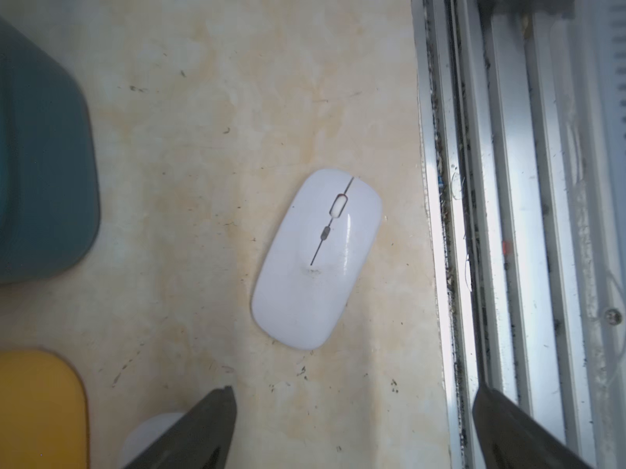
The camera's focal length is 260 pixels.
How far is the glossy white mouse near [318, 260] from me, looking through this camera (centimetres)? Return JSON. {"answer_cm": 17.4}
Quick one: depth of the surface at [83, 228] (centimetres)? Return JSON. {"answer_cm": 18.0}
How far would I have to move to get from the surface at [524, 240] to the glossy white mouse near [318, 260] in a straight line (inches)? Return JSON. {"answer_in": 5.5}
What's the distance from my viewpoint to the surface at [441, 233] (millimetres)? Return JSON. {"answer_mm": 173}
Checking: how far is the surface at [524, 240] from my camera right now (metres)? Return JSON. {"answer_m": 0.162}
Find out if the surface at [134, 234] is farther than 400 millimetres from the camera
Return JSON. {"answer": false}
